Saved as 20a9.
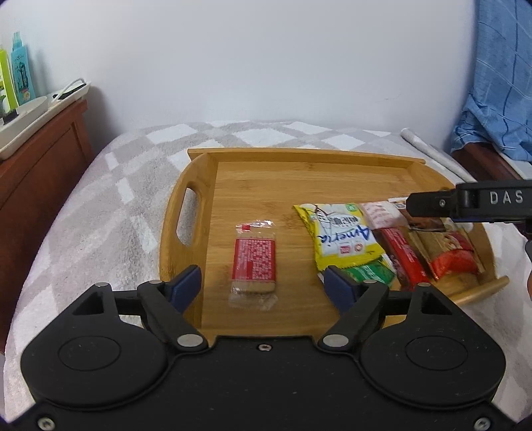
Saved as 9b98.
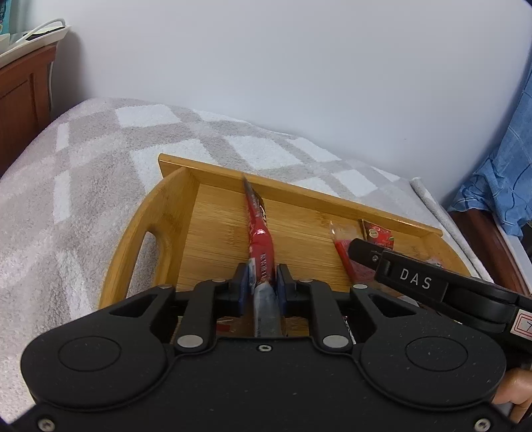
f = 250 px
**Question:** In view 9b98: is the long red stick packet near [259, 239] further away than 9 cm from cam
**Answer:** Yep.

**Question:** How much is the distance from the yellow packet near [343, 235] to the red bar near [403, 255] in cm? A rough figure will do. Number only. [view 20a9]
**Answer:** 6

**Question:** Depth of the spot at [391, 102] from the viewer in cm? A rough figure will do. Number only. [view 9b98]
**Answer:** 40

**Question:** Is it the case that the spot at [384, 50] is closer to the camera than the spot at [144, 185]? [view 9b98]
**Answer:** Nope.

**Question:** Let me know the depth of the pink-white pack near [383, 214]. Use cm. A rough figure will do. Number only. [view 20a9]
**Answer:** 24

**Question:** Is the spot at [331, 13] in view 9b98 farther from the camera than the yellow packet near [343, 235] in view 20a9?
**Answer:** Yep.

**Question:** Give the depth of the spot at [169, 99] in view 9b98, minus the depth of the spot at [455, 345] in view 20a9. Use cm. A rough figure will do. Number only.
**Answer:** 33

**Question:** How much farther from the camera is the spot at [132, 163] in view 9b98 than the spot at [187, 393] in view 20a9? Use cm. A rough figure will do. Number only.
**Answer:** 19

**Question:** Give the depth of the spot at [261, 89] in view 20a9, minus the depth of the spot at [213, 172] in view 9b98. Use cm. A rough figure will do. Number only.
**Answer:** 27

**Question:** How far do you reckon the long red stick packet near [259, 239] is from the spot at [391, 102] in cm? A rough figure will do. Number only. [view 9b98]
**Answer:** 40

